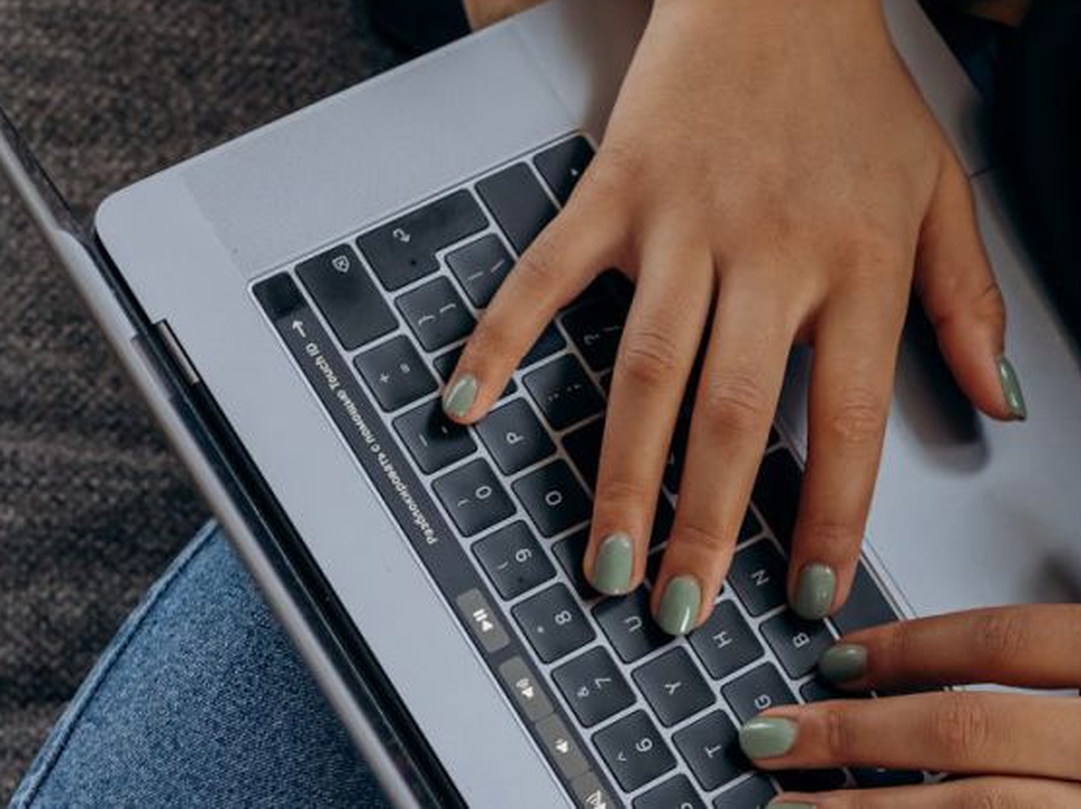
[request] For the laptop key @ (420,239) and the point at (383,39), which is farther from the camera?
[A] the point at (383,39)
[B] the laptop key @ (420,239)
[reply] A
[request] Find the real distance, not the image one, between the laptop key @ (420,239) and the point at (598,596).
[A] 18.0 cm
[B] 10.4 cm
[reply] B
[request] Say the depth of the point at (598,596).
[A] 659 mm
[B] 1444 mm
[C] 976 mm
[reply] A
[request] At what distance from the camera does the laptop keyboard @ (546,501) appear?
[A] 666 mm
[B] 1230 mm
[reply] A
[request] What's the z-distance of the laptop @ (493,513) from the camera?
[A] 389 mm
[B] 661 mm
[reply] B
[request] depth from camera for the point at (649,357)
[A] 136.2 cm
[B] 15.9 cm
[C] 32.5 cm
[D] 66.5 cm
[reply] D
